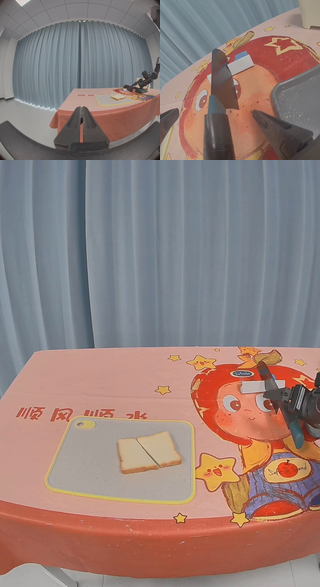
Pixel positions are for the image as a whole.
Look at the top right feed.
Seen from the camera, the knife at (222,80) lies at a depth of 0.132 m.
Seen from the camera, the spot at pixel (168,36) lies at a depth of 0.550 m.
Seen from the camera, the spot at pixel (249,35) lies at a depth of 0.291 m.
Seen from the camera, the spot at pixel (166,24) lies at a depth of 0.473 m.
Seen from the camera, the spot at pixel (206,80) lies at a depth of 0.225 m.
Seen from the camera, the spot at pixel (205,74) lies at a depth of 0.250 m.
